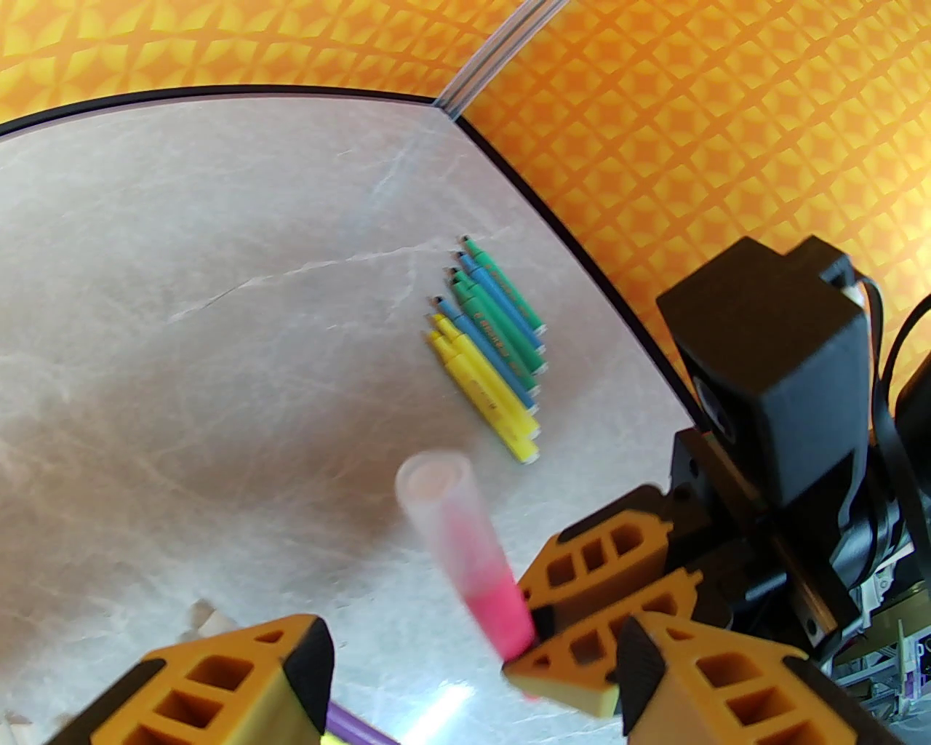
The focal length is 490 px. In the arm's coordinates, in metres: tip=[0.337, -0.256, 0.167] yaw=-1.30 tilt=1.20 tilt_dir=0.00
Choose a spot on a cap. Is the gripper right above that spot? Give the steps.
Cap: pixel (438, 501)
Spot straight below the gripper: (256, 651)
Error right in the image ~ -0.007 m (measured in the arm's xy plane; from this camera angle, the point appears right of the landing spot)
Error up in the image ~ 0.021 m
Image right, in the arm's axes = (cos(yaw), sin(yaw)) = (cos(-1.30), sin(-1.30)) = (0.267, -0.964)
Image up, in the arm's axes = (-sin(yaw), cos(yaw)) = (0.964, 0.267)
Move = error right * image right + error up * image up = -0.007 * (0.267, -0.964) + 0.021 * (0.964, 0.267) = (0.018, 0.012) m
New position = tip + move = (0.337, -0.256) + (0.018, 0.012) = (0.355, -0.244) m
Distance to move = sqrt(0.018**2 + 0.012**2) = 0.022 m
Lined up (within 0.02 m)? 0.022 >= 0.02, so no
